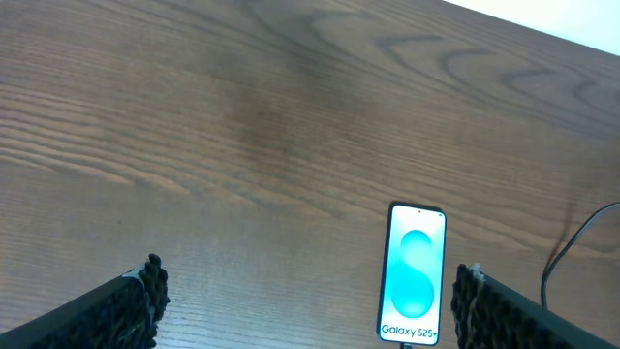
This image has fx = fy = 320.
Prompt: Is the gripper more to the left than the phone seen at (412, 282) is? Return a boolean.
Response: True

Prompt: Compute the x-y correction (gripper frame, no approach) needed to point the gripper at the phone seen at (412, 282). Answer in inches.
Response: 4.7 to the right; 8.2 down

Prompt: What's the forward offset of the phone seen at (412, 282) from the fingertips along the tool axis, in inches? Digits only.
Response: 8.3

